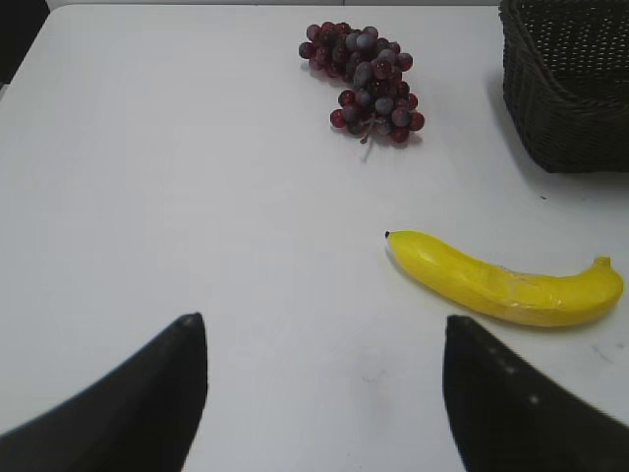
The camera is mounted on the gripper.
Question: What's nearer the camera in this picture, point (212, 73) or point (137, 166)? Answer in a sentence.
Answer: When point (212, 73) and point (137, 166) are compared by distance to the camera, the closer is point (137, 166).

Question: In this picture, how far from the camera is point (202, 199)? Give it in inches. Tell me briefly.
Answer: The range from the camera to point (202, 199) is 16 inches.

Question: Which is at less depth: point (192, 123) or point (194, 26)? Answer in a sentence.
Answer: In this photo, of point (192, 123) and point (194, 26), the one closer to the camera is point (192, 123).

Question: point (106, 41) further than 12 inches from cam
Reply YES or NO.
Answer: YES.

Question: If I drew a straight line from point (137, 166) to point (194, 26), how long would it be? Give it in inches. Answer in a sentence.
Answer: Measured point to point, point (137, 166) and point (194, 26) are 9 inches apart.

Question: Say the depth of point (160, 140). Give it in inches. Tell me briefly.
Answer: In camera coordinates, point (160, 140) has a depth of 18 inches.

